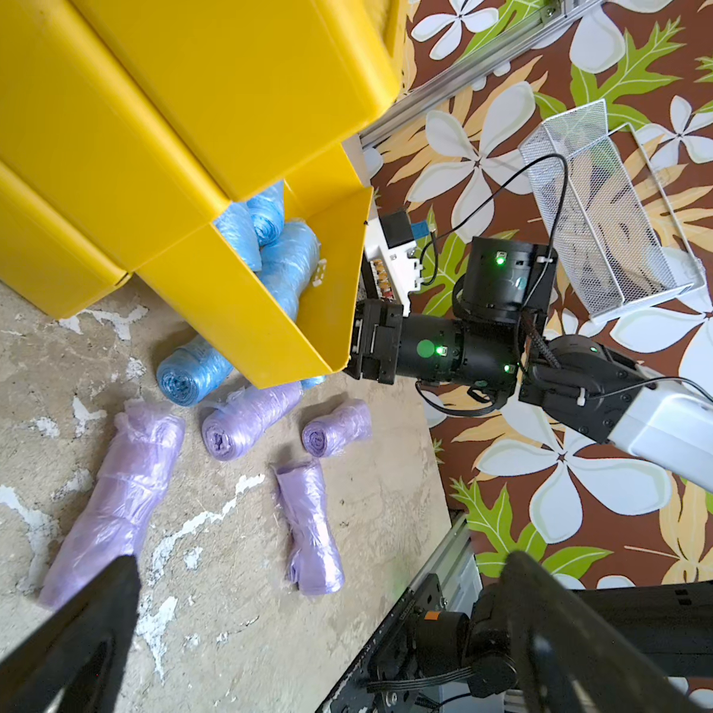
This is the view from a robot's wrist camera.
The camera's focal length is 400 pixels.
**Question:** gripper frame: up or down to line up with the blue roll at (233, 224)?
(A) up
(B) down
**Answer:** (A)

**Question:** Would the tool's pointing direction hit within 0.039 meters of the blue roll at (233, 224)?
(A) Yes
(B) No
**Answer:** (B)

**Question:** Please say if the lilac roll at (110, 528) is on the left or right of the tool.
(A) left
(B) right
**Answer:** (A)

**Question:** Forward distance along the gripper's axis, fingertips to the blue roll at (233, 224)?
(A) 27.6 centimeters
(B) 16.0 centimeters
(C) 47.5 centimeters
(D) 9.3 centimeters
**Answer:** (B)

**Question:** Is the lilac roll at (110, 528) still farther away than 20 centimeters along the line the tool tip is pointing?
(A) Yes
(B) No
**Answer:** (B)

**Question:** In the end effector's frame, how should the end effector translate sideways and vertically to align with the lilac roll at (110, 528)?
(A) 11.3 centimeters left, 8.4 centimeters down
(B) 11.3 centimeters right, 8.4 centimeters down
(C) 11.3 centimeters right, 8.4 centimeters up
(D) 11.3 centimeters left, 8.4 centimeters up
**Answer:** (A)

